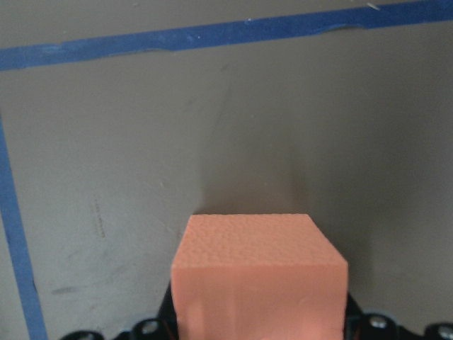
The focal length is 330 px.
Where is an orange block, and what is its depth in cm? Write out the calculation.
Location: (255, 276)
Edges: (171, 276), (347, 276)
Apparent span = 347 - 171 = 176 px
Actual span ≈ 5.8 cm
Distance = focal length * actual span / apparent span = 330 * 5.8 / 176 = 10.9 cm
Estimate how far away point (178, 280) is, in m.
0.108
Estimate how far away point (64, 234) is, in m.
0.170
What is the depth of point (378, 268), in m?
0.172
